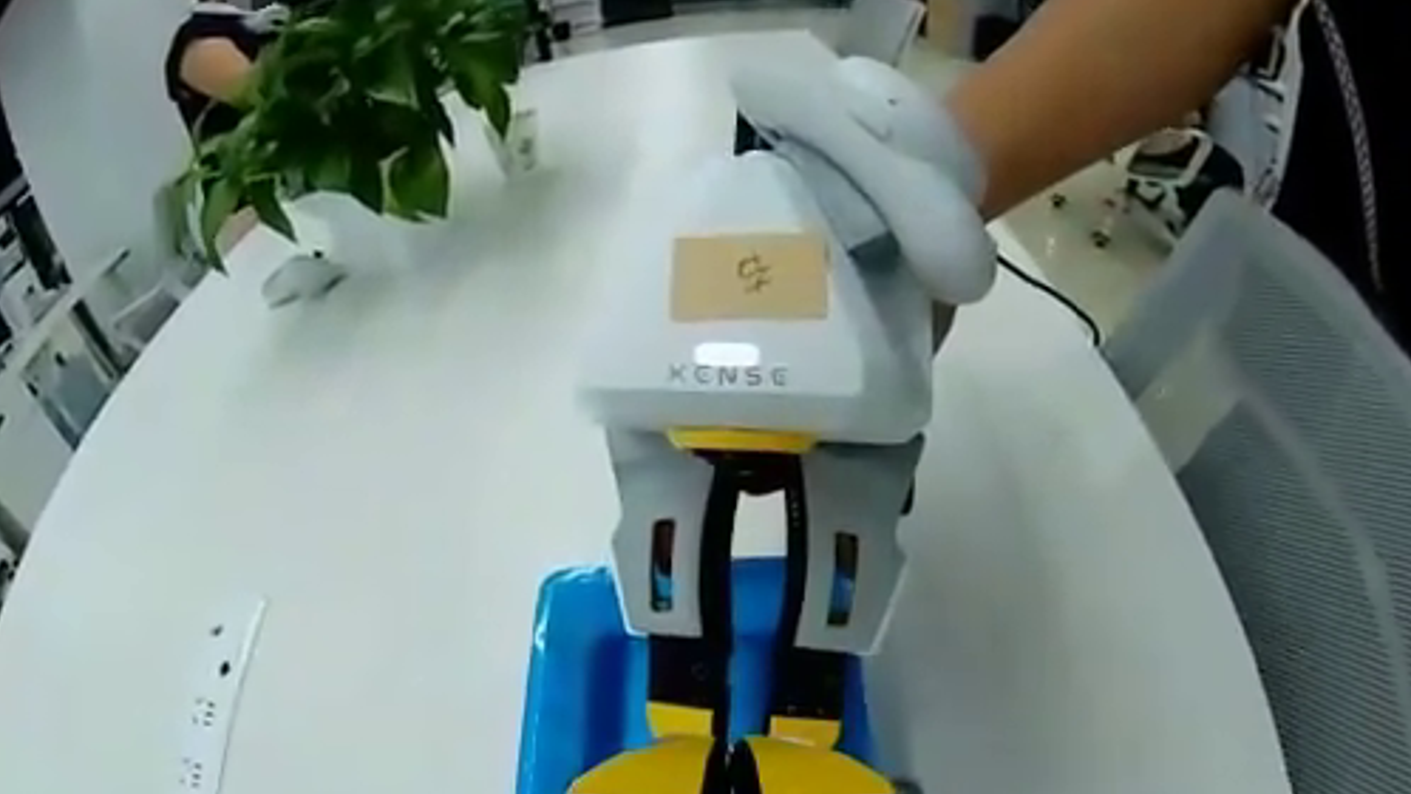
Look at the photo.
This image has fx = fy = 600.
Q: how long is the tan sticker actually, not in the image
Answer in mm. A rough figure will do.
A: 25
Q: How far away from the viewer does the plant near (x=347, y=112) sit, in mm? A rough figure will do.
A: 361
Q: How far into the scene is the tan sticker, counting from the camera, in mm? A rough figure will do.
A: 92
